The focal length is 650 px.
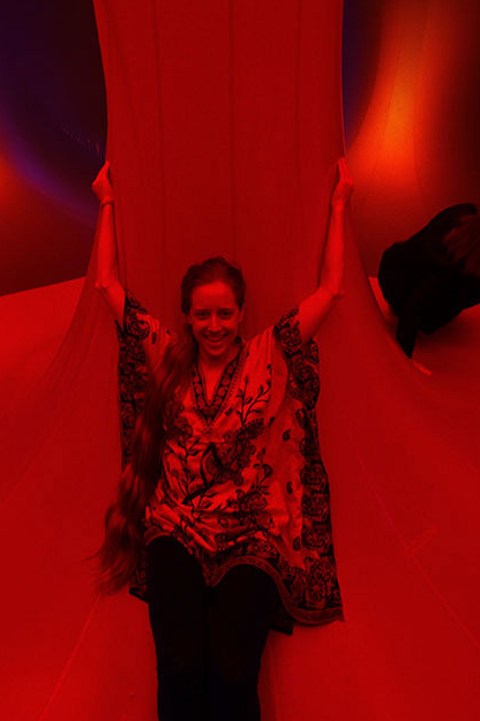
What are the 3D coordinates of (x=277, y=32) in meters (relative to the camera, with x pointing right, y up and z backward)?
(0.07, 0.58, -1.11)

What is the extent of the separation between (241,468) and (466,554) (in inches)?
21.5

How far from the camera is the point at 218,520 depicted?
1.07 metres

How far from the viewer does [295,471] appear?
1.17 m

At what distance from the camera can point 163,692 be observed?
95 centimetres

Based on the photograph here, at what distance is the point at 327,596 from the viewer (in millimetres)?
1170

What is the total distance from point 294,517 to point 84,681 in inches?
18.5

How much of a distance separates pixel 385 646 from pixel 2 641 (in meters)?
0.70

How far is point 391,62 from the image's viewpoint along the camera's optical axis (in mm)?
3320

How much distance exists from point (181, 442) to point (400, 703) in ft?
1.90

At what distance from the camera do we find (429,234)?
221 centimetres

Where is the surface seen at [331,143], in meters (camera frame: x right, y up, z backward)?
(0.18, 0.43, -1.27)

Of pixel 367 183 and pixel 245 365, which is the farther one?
pixel 367 183

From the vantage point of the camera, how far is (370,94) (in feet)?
11.1

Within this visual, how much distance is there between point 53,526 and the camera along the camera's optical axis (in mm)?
1347

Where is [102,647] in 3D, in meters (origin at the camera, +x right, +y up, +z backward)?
(-0.25, -0.51, -1.21)

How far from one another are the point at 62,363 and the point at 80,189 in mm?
2191

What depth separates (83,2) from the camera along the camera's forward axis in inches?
131

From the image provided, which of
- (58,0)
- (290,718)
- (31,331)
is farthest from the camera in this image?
(58,0)

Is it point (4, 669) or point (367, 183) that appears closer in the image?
point (4, 669)

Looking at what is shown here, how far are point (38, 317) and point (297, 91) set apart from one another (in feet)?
5.56

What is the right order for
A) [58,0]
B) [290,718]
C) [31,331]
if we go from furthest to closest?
[58,0], [31,331], [290,718]

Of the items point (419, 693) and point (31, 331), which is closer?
point (419, 693)
